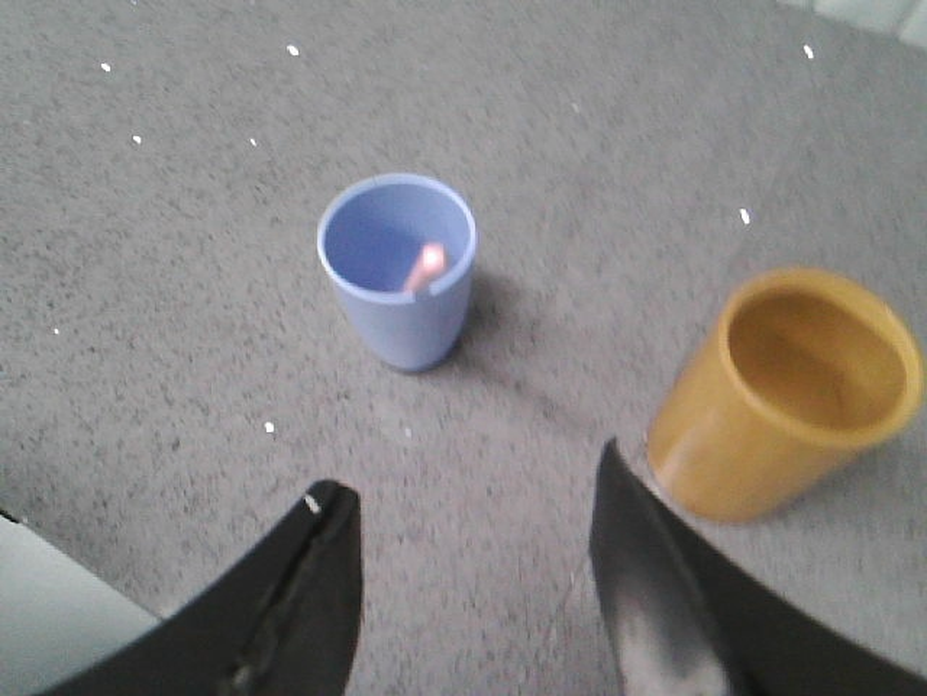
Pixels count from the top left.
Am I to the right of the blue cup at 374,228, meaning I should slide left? Yes.
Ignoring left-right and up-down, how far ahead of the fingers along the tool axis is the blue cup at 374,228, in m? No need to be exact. Around 0.28 m.
